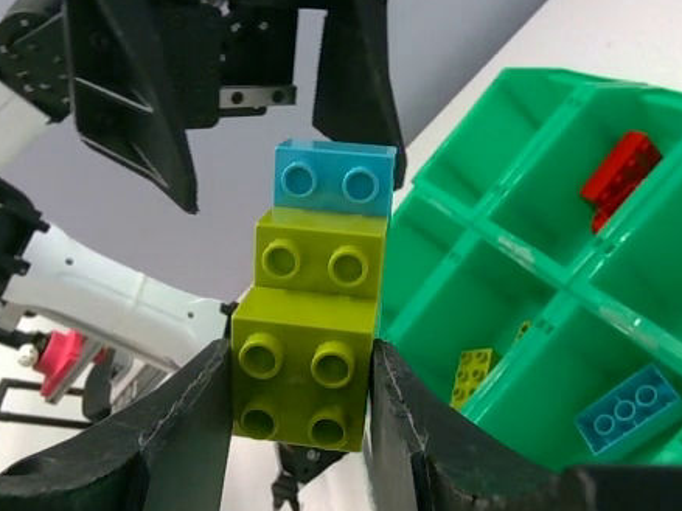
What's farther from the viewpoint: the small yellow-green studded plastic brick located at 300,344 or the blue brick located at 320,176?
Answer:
the blue brick
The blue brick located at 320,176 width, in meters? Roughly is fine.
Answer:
0.02 m
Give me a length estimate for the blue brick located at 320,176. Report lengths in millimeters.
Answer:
30 mm
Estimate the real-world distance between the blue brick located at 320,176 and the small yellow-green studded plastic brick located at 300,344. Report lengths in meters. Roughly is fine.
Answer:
0.05 m
